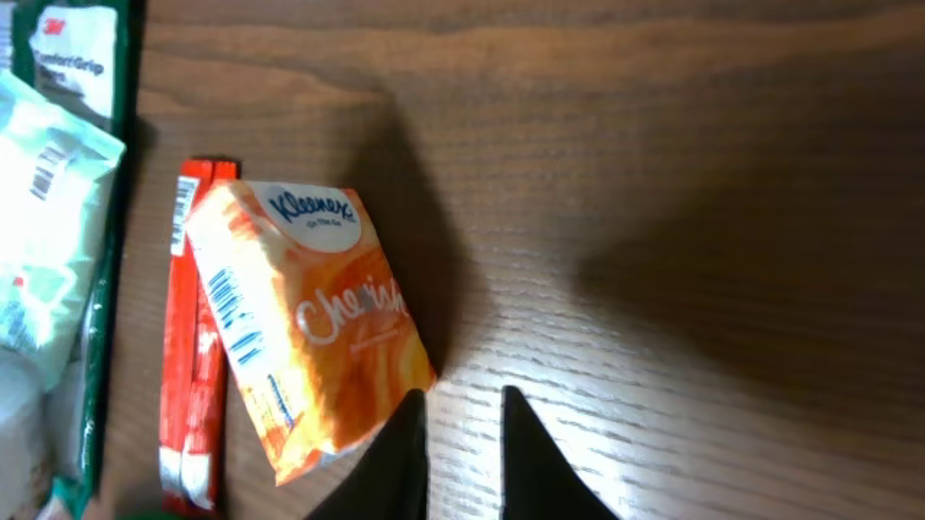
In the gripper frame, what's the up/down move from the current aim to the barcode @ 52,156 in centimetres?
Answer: up 2.7 centimeters
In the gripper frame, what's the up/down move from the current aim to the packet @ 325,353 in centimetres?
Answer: up 0.3 centimeters
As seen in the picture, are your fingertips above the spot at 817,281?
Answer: no
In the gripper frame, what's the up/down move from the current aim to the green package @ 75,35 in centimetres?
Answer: up 7.6 centimeters
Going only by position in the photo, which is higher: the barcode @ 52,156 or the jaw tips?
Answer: the barcode @ 52,156
